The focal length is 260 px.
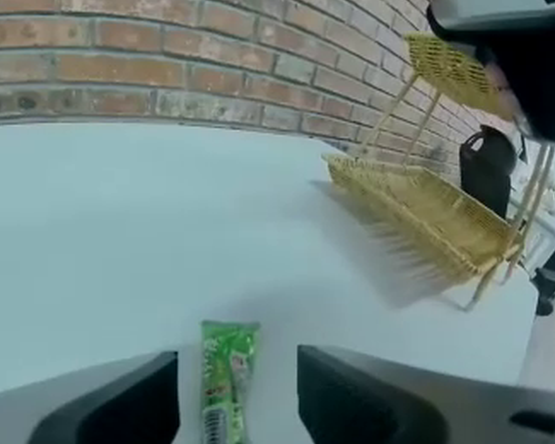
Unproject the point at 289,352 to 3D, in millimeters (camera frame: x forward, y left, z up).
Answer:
(144, -9, -77)

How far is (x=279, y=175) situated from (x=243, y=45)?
0.302 m

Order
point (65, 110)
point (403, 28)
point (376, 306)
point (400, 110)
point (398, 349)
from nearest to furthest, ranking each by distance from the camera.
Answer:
point (398, 349) → point (376, 306) → point (65, 110) → point (403, 28) → point (400, 110)

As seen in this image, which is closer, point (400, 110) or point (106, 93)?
point (106, 93)

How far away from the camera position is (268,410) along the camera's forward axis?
11.2cm

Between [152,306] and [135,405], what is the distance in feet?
0.299

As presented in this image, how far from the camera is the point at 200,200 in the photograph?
0.848 ft

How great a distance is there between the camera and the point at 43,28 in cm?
24.5

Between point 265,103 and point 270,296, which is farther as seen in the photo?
point 265,103

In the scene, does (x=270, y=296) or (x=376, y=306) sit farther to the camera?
(x=376, y=306)

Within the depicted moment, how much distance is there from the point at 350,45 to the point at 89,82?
2.005 feet

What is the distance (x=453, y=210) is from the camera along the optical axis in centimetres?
38.4

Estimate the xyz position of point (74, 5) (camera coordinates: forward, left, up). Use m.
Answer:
(0.256, 0.302, 0.347)

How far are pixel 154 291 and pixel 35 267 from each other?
0.285ft

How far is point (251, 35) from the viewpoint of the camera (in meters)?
0.453

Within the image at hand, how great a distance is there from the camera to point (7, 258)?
0.393 feet

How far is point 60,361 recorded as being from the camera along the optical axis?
92 mm

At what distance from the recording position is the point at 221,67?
0.460m

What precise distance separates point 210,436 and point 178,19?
546 mm

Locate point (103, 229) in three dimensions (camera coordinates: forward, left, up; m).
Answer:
(0.178, 0.139, -0.006)

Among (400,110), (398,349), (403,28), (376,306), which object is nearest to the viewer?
(398,349)

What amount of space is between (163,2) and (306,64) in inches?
13.48

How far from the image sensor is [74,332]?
0.350 feet
